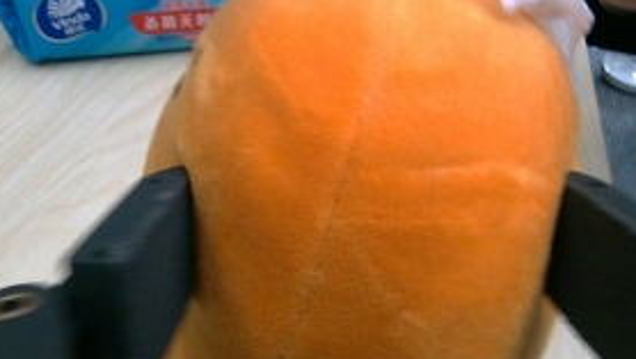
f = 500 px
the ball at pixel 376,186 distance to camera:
7.4 cm
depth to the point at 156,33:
28.5 cm
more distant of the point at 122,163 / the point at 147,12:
The point at 147,12
